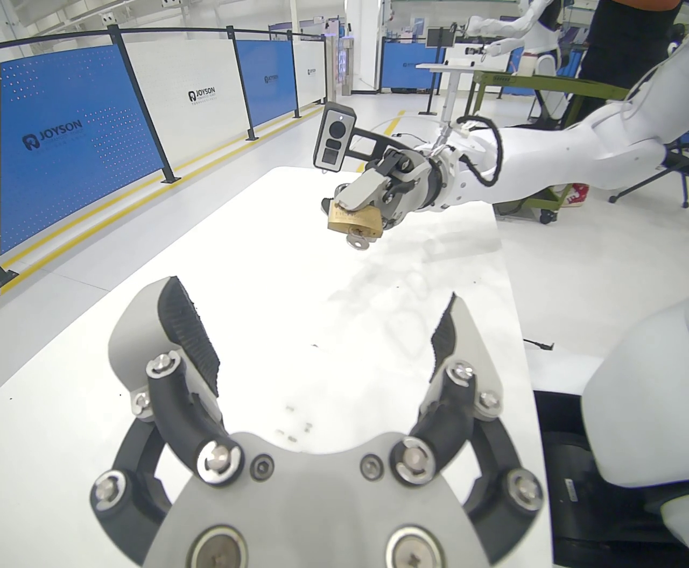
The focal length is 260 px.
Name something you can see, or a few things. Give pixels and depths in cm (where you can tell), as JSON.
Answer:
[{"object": "brass padlock", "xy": [355, 218], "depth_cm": 20.7}, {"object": "silver key", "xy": [358, 243]}]

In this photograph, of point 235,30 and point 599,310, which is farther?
point 235,30

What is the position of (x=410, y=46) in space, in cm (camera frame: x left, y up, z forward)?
(-151.3, 428.3, 431.7)

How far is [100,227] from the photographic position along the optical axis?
6.078 feet

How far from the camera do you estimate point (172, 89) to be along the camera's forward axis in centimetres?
221.7

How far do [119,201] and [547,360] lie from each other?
9.347ft

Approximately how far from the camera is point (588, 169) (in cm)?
36.0

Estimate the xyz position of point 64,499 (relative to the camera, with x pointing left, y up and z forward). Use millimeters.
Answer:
(233, -189, 199)

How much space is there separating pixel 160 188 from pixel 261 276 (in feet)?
8.27

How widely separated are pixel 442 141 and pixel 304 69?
197.51 inches

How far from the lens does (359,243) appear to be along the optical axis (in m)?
0.22

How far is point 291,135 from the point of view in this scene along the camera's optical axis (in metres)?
3.51

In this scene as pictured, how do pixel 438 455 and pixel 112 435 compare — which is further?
pixel 112 435

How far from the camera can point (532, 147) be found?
339 millimetres

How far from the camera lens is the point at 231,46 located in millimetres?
2654

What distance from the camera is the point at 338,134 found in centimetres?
28.2

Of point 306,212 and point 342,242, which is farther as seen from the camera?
point 306,212

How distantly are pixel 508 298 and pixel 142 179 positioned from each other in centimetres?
286.9
